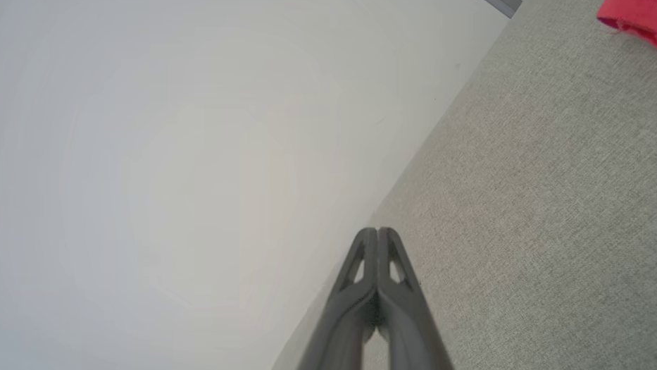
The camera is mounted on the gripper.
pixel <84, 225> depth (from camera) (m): 0.65
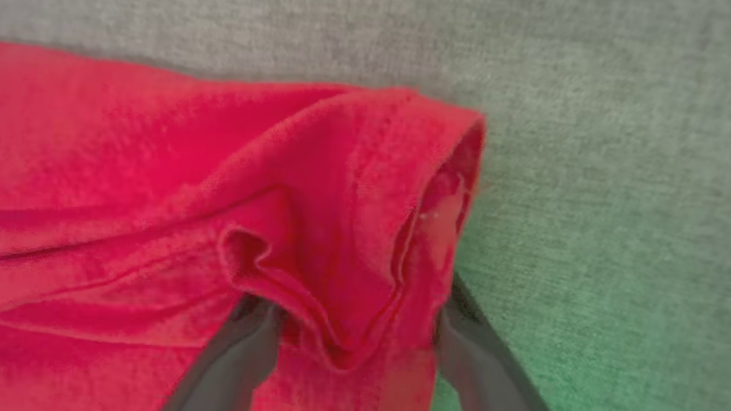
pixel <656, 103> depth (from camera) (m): 0.08
